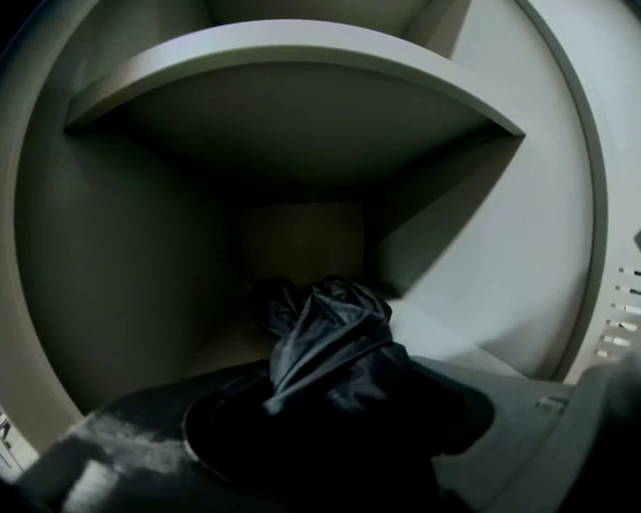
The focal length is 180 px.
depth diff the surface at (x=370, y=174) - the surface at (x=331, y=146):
0.091 meters
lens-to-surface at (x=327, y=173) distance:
0.255 meters
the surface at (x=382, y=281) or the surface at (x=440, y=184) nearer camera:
the surface at (x=440, y=184)
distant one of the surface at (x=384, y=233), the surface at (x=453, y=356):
the surface at (x=384, y=233)
